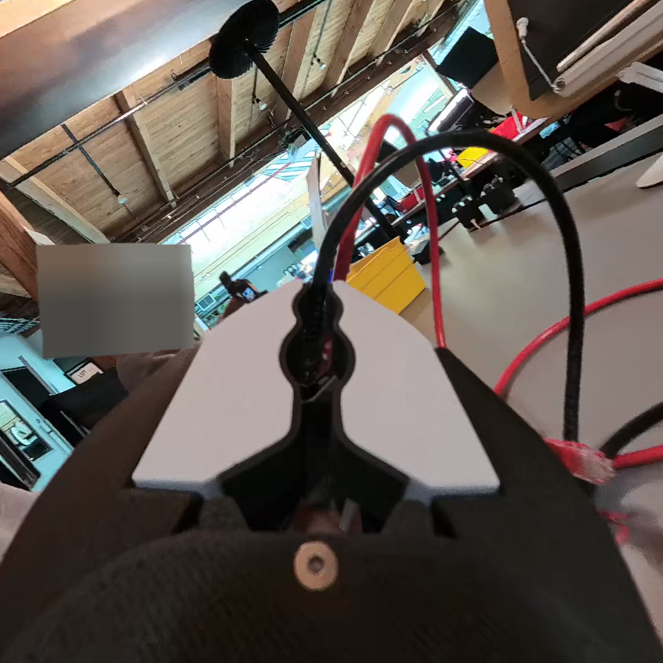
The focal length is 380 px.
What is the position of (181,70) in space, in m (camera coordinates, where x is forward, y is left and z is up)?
(3.648, 1.556, 2.701)

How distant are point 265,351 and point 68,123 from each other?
459.0cm

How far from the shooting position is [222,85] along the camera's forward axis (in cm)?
440.1

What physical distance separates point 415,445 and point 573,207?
549 mm

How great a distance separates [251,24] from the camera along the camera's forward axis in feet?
5.232

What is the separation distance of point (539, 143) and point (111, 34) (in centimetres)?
246.9

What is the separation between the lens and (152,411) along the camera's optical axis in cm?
7.7

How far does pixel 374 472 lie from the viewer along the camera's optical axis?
7.1 cm

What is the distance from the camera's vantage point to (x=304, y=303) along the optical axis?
0.392 feet

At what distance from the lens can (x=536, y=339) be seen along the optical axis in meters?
0.295

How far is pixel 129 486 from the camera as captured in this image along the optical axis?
0.064 meters

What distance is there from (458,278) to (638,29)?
33.8 centimetres

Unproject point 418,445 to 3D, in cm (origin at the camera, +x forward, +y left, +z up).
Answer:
(7.4, -1.6, -2.1)

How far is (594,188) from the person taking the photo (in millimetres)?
496

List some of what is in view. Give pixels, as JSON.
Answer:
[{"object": "black cord", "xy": [455, 138]}]
